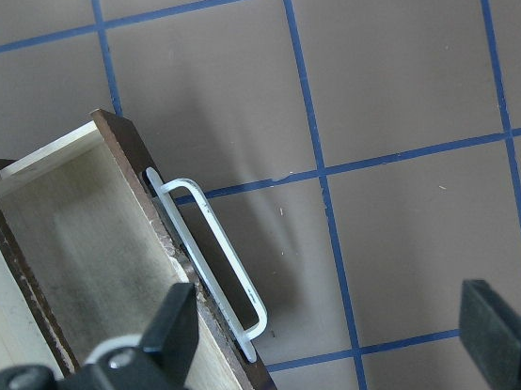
Prompt: In camera-relative terms, what left/right, up/down and forward/back movement carries the white handle at 244,335 to the position of the drawer at 85,257?
a) right: 18 cm / down: 6 cm / forward: 6 cm
b) right: 18 cm / up: 6 cm / forward: 6 cm
c) left: 18 cm / down: 6 cm / forward: 6 cm
d) left: 18 cm / up: 6 cm / forward: 6 cm
Response: d

Prompt: With fingers that open to 6 cm, is the white handle narrow enough for the gripper to close around it?
a) Yes
b) No
Response: a

